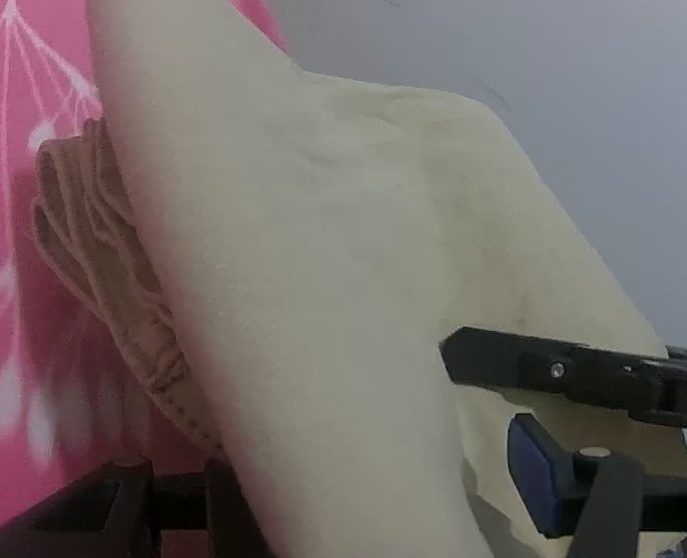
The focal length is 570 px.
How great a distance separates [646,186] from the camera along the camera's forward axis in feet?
2.938

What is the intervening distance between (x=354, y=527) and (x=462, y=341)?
12.1 cm

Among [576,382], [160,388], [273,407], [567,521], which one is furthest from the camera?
[576,382]

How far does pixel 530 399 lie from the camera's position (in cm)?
19.2

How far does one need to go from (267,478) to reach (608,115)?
0.995 meters

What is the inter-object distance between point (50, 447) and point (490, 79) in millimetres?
977

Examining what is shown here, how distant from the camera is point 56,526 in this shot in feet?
0.242

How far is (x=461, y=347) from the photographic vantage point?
0.610ft

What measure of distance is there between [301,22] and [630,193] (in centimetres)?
71.5

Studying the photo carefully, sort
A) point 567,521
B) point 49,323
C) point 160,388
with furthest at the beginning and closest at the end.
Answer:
1. point 49,323
2. point 160,388
3. point 567,521

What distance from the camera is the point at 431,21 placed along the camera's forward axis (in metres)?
0.971

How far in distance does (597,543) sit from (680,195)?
0.998 meters

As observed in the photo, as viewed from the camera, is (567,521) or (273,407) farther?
(567,521)

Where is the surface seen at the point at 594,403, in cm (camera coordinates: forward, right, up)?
(17.8, 8.5, -4.3)

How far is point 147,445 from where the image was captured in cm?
16.4

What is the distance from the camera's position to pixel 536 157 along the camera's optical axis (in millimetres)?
965

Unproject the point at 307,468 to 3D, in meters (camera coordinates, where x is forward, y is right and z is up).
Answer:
(0.074, -0.005, -0.026)

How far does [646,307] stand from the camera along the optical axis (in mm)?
946

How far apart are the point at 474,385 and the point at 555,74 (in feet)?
2.909

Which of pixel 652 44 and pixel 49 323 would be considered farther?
pixel 652 44

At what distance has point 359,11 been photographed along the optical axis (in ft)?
3.334

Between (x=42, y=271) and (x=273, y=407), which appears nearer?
(x=273, y=407)

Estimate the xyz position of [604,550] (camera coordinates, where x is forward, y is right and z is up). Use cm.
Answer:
(6.3, 3.4, -3.6)
